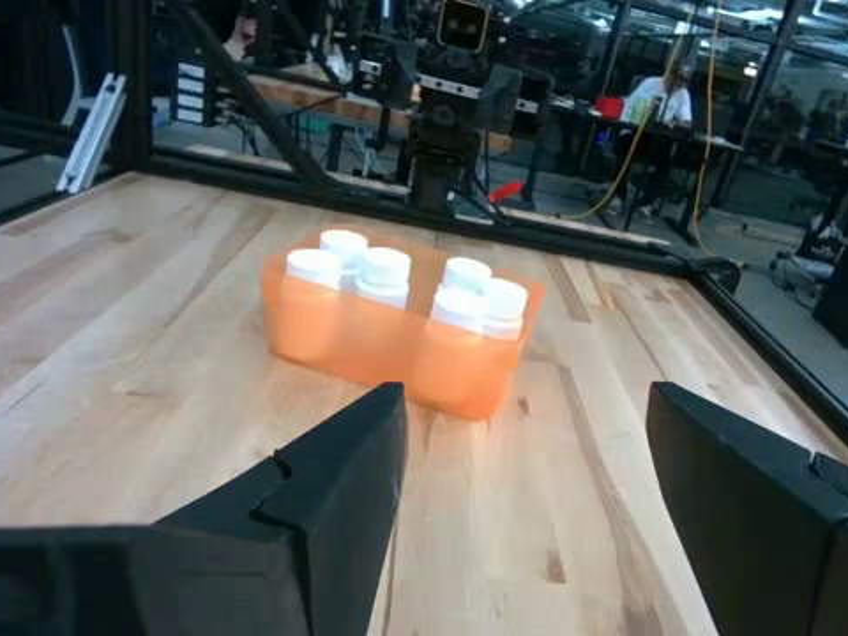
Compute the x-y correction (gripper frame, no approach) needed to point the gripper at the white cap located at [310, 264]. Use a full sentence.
In the end effector's frame, pointing the fingers straight at the white cap located at [310, 264] calls for a shift of 12.7 cm left and 4.8 cm down.
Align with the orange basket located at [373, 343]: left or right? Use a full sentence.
The orange basket located at [373, 343] is positioned to the gripper's left.
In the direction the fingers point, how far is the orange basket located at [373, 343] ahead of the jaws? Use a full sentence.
The remaining forward travel before the fingers are even with the orange basket located at [373, 343] is 25.4 cm.
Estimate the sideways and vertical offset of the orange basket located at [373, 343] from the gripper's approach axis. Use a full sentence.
In the gripper frame, pointing the fingers straight at the orange basket located at [373, 343] calls for a shift of 8.4 cm left and 9.6 cm down.
